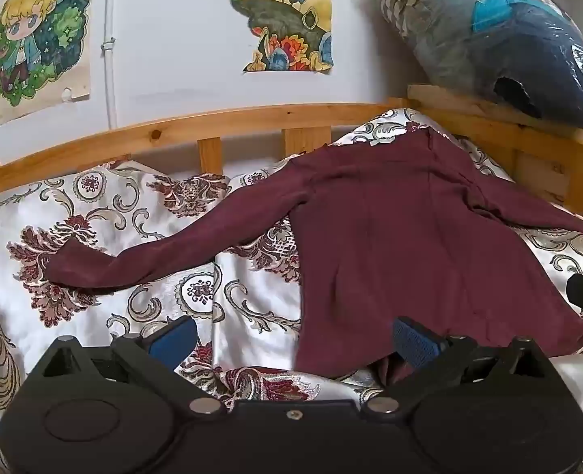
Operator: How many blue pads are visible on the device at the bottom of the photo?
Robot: There are two blue pads visible.
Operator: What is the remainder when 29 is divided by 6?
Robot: Five
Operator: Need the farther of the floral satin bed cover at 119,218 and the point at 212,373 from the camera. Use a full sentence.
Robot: Of the two, the floral satin bed cover at 119,218 and the point at 212,373, the farther is the floral satin bed cover at 119,218.
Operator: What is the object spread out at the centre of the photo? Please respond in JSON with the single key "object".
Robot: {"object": "maroon long-sleeved garment"}
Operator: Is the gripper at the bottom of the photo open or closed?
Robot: It is open
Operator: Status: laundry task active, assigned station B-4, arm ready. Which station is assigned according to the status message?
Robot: Station B-4
